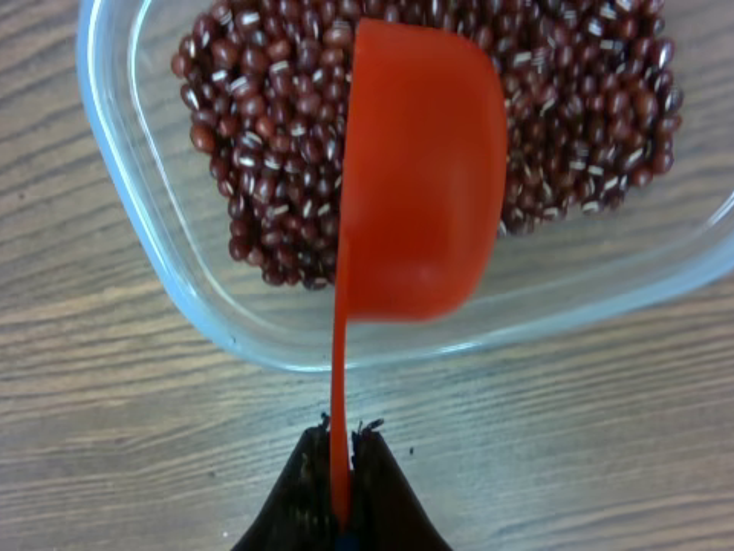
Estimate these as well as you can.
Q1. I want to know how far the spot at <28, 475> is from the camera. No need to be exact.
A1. 10 inches

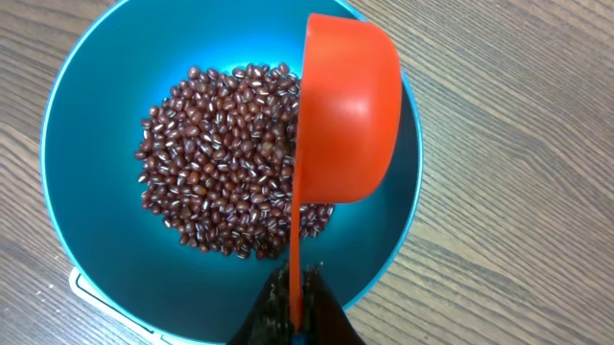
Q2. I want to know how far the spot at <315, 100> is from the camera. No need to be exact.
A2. 4 inches

